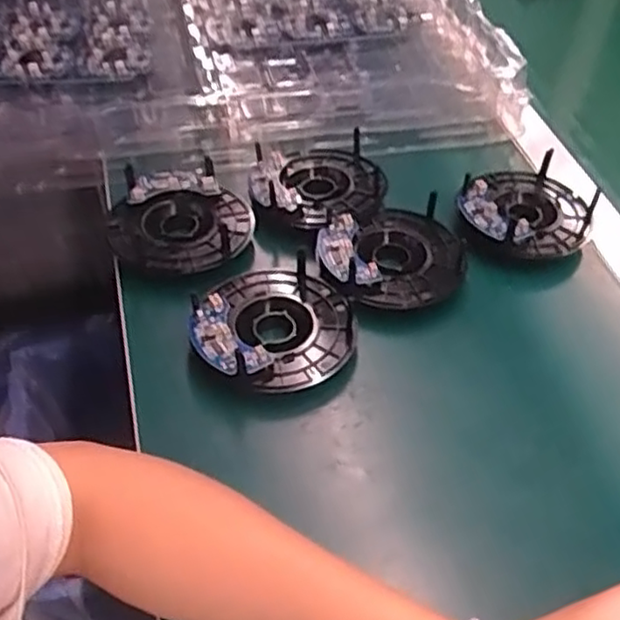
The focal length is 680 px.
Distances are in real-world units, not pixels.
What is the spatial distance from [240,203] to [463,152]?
22.5 centimetres

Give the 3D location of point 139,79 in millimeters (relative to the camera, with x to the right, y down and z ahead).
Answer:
(-141, -188, 617)

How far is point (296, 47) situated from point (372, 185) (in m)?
0.23

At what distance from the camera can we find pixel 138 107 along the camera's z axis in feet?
1.84

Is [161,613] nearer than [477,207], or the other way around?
[161,613]

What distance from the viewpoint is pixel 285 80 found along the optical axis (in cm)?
64.4

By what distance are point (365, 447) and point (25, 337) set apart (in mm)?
856

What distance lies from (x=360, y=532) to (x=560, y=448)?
134mm

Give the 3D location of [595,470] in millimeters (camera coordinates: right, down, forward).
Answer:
(166, 93, 375)

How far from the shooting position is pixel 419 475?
370mm

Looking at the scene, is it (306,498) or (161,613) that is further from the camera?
(306,498)

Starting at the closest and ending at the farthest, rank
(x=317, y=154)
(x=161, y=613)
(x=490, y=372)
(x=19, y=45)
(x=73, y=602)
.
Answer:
1. (x=161, y=613)
2. (x=490, y=372)
3. (x=317, y=154)
4. (x=19, y=45)
5. (x=73, y=602)

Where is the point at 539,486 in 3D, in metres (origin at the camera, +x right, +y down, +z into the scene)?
(0.130, 0.099, 0.364)

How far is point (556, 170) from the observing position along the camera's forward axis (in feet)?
2.21

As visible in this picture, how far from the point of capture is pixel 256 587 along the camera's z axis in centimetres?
27.8

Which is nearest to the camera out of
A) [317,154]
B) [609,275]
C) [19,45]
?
[609,275]

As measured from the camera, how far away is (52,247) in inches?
38.92

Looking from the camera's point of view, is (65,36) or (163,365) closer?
(163,365)

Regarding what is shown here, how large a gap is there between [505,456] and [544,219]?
0.707 ft

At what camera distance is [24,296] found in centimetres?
104.7

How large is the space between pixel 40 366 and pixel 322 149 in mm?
683

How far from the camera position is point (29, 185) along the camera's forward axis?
0.56 metres

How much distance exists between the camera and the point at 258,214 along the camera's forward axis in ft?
1.70
